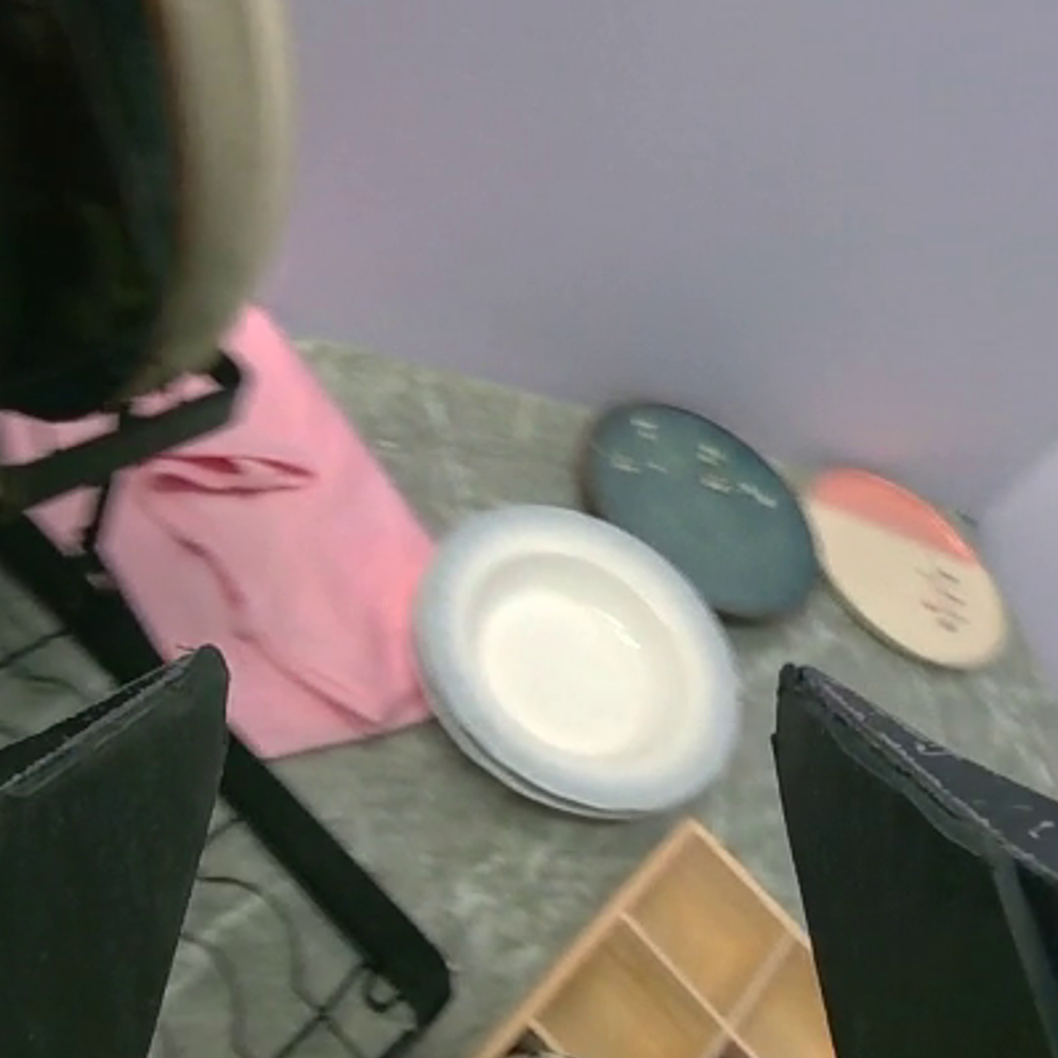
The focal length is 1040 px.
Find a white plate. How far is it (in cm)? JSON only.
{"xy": [572, 652], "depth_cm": 64.6}
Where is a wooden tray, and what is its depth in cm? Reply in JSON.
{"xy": [655, 1006], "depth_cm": 52.3}
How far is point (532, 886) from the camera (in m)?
0.56
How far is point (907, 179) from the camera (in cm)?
73.2
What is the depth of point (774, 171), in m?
0.71
